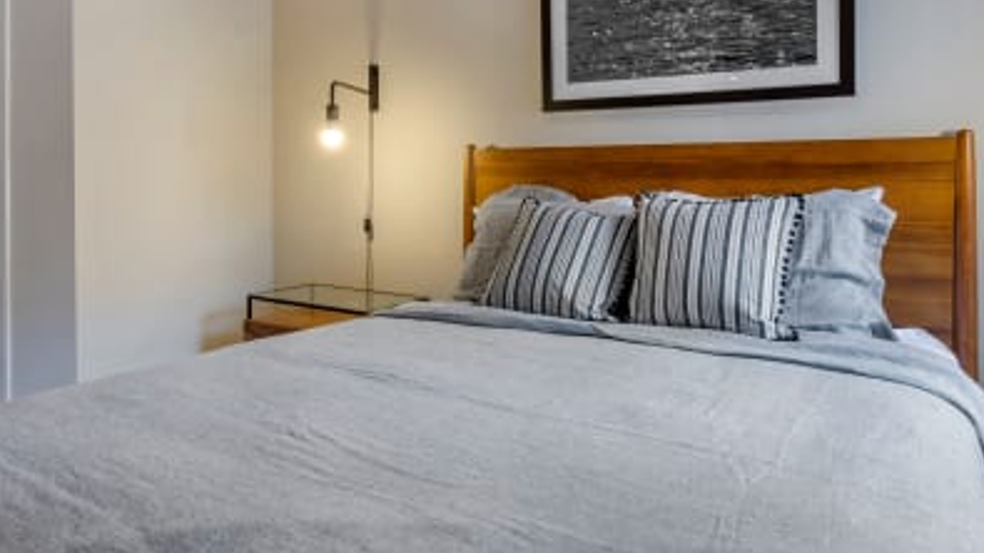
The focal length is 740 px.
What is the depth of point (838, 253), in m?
1.878
